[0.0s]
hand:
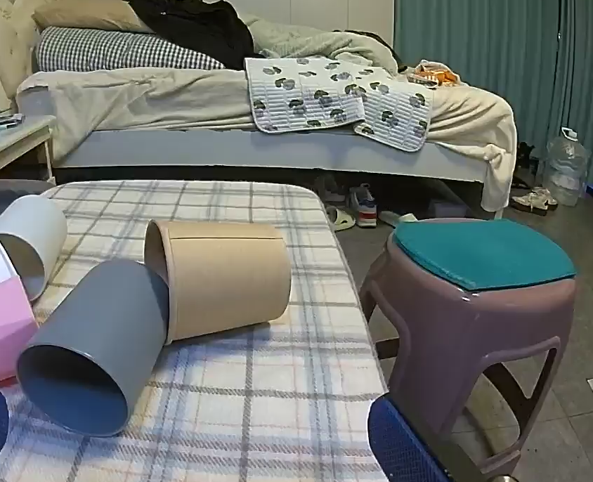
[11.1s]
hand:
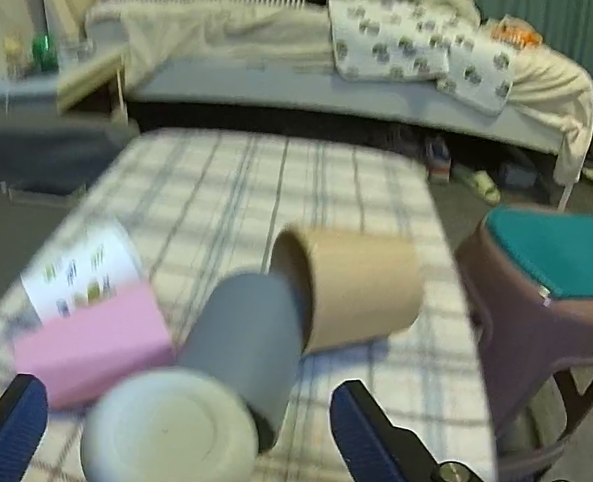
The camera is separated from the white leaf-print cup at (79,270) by 27 centimetres.
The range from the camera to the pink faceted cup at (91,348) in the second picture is 22 centimetres.
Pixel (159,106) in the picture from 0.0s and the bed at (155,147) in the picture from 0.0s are 15 centimetres apart.
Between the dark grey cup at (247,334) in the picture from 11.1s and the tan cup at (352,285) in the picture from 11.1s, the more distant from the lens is the tan cup.
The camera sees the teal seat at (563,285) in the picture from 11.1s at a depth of 48 centimetres.
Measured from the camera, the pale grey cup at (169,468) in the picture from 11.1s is 13 centimetres away.
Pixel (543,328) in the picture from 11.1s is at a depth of 47 centimetres.
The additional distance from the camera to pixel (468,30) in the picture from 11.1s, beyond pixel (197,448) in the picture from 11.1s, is 125 centimetres.
